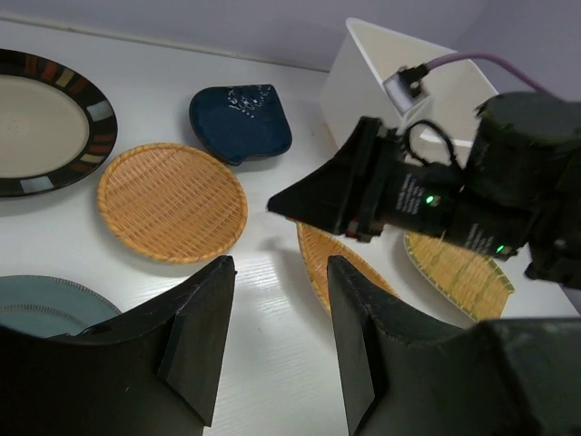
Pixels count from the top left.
Which is it in the photo: is the woven-pattern plate at <172, 203> up or down from the white bin at <366, 73>?
Answer: down
Can you confirm whether the woven-pattern plate at <172, 203> is wider than 300 mm?
Answer: nope
Imagine someone sliding the white bin at <366, 73> over to the woven-pattern plate at <172, 203>. Right or left, in the image?
Answer: left
